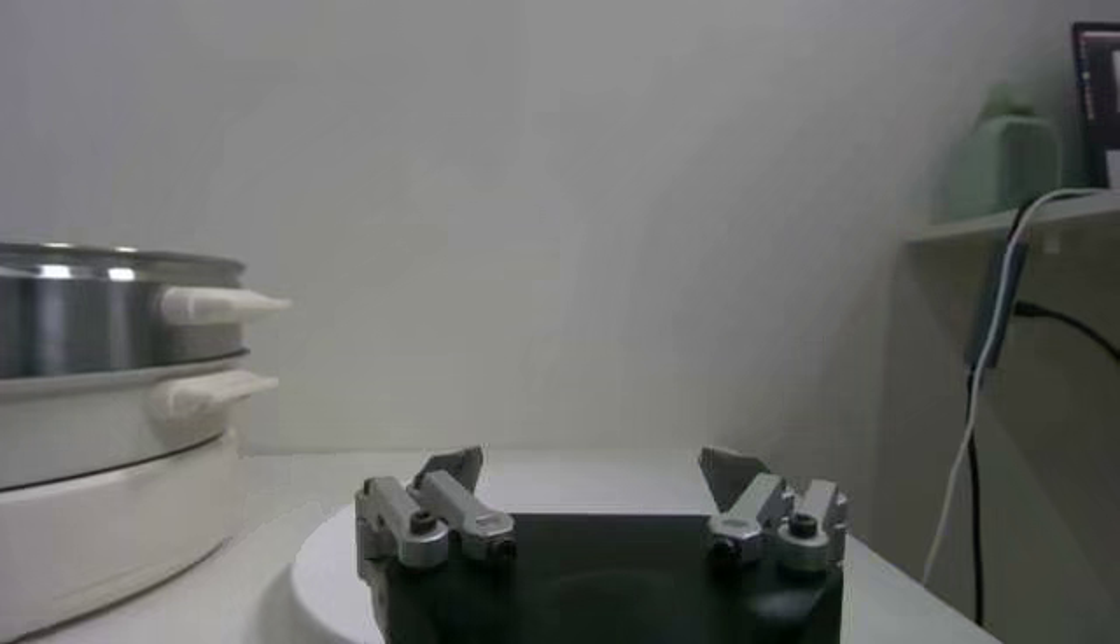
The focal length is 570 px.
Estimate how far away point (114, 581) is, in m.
0.343
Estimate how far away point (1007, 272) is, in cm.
58.7
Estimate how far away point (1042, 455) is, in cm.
89.2
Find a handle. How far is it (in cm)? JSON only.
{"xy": [193, 305], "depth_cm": 36.5}
